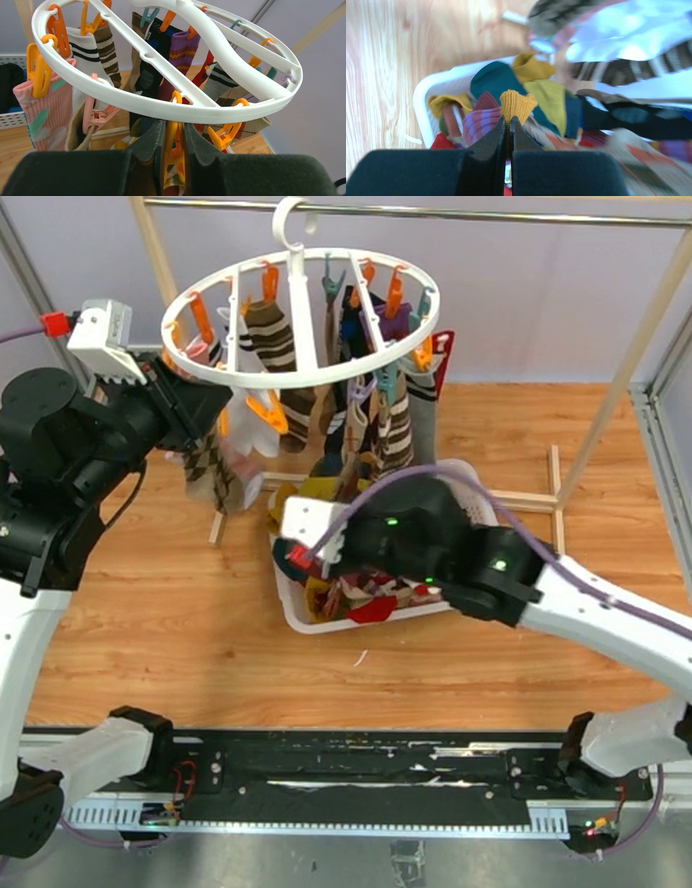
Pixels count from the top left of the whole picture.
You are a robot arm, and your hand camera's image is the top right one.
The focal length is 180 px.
[request] closer to camera: point (x=488, y=45) or the mustard-yellow sock near (x=517, y=104)?
[reply] The mustard-yellow sock near (x=517, y=104).
[request] If I'm looking through this camera, how far away is the basket near (x=425, y=87) (centimeters)?
[reply] 23.7 cm.
[request] Which is closer: point (x=552, y=15), point (x=602, y=21)?
[reply] Point (x=552, y=15).
